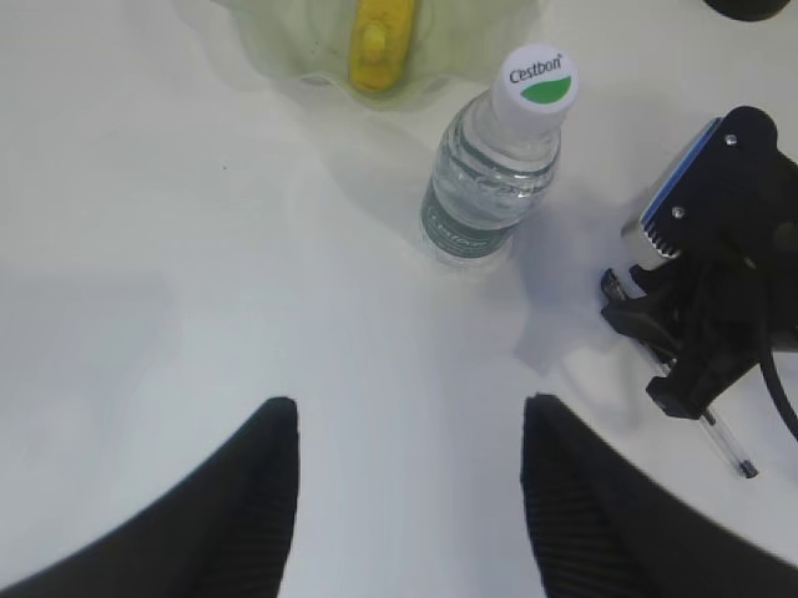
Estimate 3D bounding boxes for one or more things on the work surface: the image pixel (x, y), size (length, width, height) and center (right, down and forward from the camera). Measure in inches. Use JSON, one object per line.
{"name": "clear plastic water bottle", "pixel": [498, 157], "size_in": [1.9, 1.7, 6.8], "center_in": [1.6, -2.2, 12.4]}

